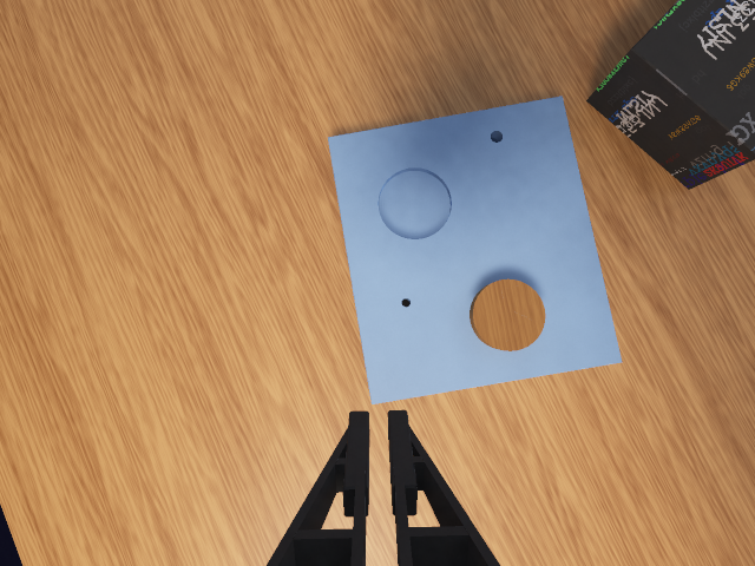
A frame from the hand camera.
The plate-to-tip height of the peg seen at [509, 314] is 0.5 inches.
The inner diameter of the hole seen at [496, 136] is 0.3 inches.
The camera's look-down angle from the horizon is 84°.
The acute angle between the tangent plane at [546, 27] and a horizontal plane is 0°.
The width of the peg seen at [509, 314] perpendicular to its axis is 1.8 inches.
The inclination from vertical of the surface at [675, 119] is 0°.
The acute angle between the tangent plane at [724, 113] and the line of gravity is 90°.
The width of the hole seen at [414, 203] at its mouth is 2.0 inches.
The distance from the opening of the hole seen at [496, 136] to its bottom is 0.5 inches.
